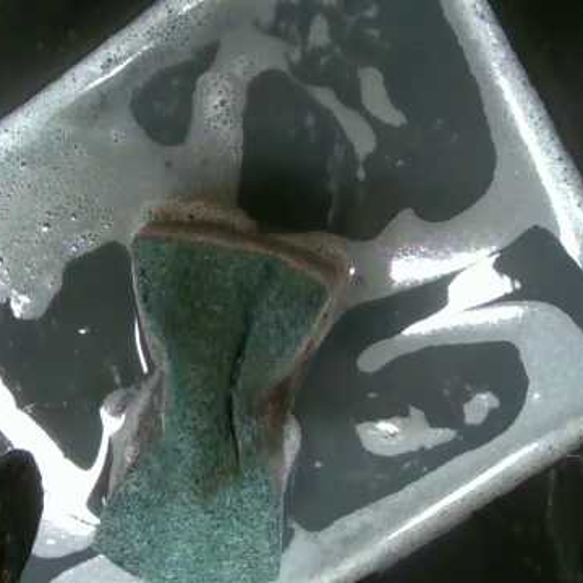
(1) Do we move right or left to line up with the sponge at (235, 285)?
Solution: The sponge at (235, 285)? left.
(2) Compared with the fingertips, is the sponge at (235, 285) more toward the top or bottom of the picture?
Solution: The sponge at (235, 285) is closer to the top edge than the fingertips.
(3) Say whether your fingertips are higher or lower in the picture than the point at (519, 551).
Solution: The fingertips are higher in the picture.
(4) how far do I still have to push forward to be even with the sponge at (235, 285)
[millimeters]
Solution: The sponge at (235, 285): 40 mm.
